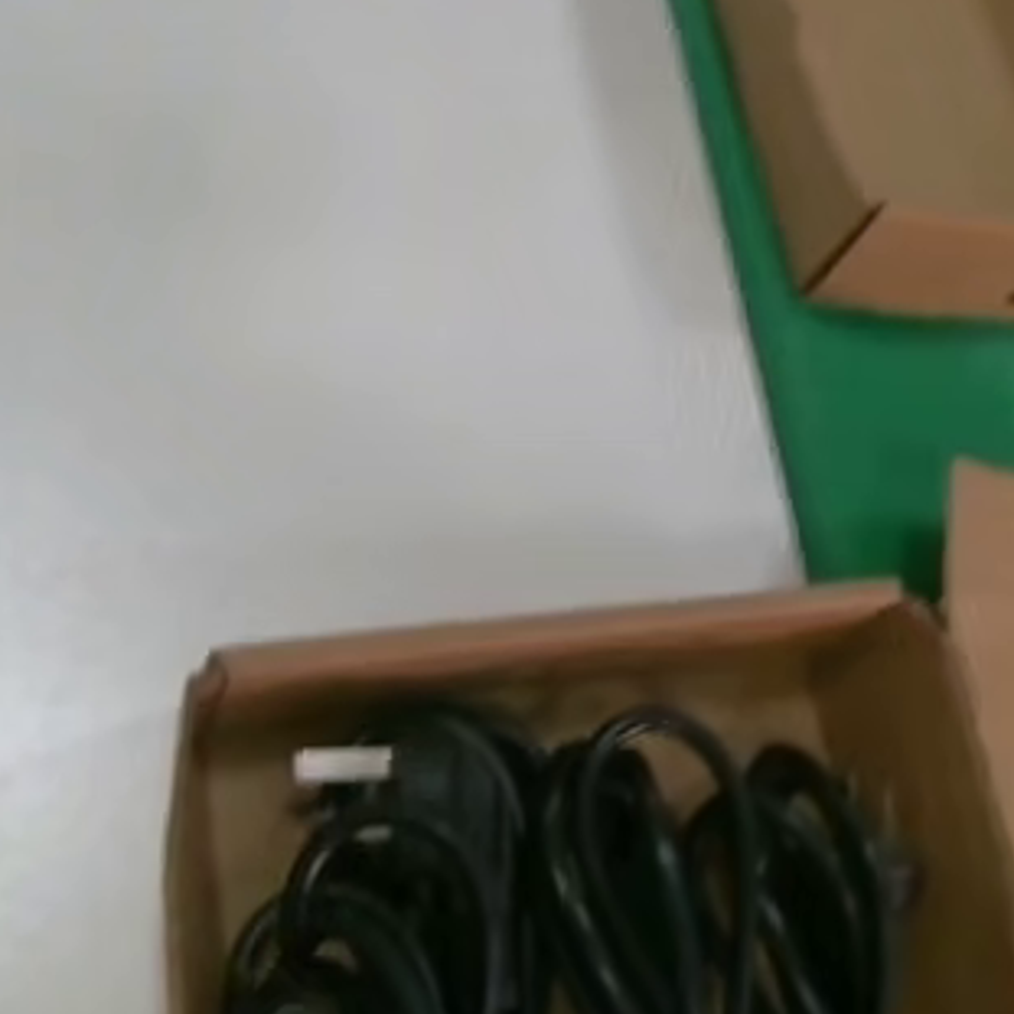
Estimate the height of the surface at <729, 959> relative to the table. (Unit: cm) 3.3 cm.
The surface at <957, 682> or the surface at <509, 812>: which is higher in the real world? The surface at <957, 682>.
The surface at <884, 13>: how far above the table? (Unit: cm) 0.0 cm.
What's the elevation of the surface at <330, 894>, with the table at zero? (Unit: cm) 2.3 cm.
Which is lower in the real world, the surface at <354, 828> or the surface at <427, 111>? The surface at <427, 111>.
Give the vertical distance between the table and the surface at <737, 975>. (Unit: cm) 3.5 cm.
